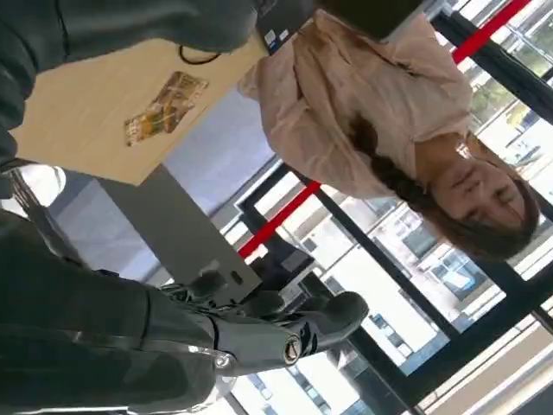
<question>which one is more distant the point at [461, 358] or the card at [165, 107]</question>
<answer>The point at [461, 358].</answer>
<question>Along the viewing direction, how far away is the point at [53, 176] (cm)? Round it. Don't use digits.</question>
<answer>One hundred fifty-six centimetres.</answer>
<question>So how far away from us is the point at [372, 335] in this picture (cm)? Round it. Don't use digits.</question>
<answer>Three hundred twenty-seven centimetres.</answer>
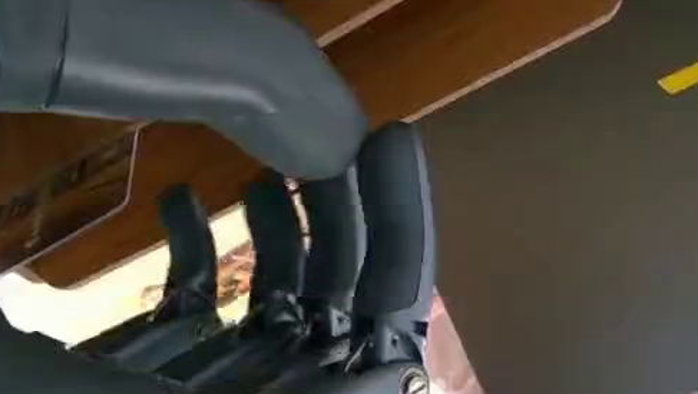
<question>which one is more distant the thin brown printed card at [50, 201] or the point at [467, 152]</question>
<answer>The point at [467, 152].</answer>
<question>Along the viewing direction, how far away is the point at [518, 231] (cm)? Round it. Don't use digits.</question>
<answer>Twenty-eight centimetres.</answer>
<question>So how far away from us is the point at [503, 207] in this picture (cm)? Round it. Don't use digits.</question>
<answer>Twenty-nine centimetres.</answer>
